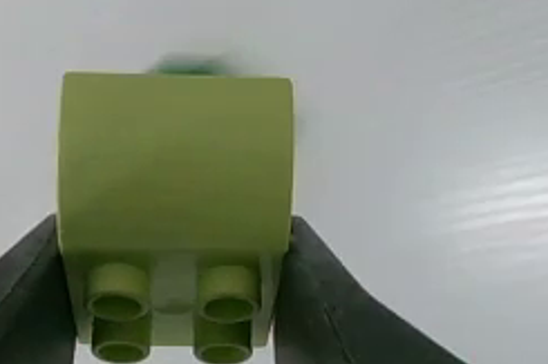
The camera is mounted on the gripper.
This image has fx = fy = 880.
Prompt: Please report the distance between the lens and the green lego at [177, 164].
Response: It's roughly 122 millimetres from the lens.

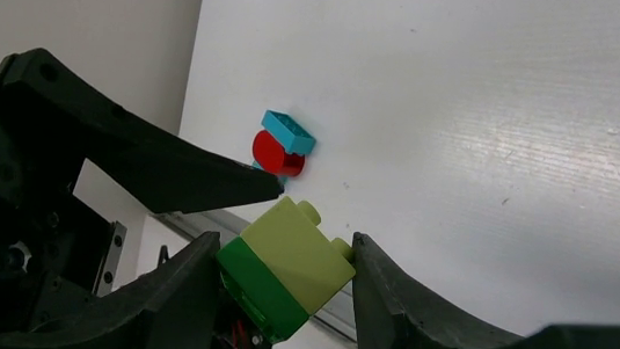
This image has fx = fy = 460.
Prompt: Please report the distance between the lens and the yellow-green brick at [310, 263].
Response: It's roughly 131 millimetres from the lens.

